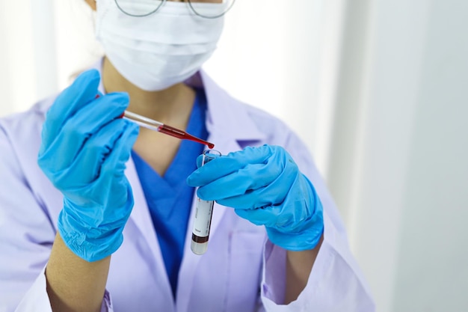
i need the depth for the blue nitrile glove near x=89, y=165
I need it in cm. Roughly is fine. About 61 cm from the camera.
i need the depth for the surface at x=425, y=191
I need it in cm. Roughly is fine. About 104 cm from the camera.
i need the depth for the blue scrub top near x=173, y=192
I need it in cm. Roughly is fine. About 81 cm from the camera.
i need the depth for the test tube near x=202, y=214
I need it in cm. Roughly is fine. About 70 cm from the camera.
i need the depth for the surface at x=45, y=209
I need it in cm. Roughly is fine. About 77 cm from the camera.
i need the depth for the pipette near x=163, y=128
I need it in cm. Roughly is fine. About 64 cm from the camera.
